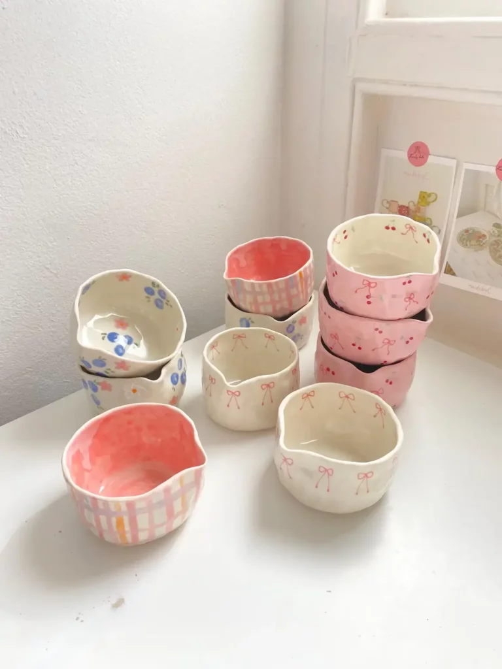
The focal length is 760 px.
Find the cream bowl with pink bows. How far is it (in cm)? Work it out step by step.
Position in the image: (336, 447)
Edge pixels: (304, 387), (368, 505)
Size in pixels = sqrt((368 - 304)^2 + (505 - 387)^2) = 134 px
True size: about 11.8 cm
Distance = focal length * true size / size in pixels = 760 * 11.8 / 134 = 66.9 cm
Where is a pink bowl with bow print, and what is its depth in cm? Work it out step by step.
Position in the image: (369, 333)
Edge pixels: (319, 324), (420, 342)
Size in pixels = sqrt((420 - 319)^2 + (342 - 324)^2) = 103 px
True size: about 9.4 cm
Distance = focal length * true size / size in pixels = 760 * 9.4 / 103 = 69.4 cm
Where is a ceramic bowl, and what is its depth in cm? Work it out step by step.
Position in the image: (135, 472)
Edge pixels: (84, 524), (187, 416)
Size in pixels = sqrt((187 - 84)^2 + (524 - 416)^2) = 149 px
True size: about 12.9 cm
Distance = focal length * true size / size in pixels = 760 * 12.9 / 149 = 65.8 cm
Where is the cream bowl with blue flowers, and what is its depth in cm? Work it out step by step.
Position in the image: (125, 325)
Edge pixels: (72, 323), (185, 326)
Size in pixels = sqrt((185 - 72)^2 + (326 - 323)^2) = 113 px
True size: about 11.4 cm
Distance = focal length * true size / size in pixels = 760 * 11.4 / 113 = 76.7 cm
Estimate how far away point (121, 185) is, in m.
0.797
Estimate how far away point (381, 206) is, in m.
0.891
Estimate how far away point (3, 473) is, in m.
0.674
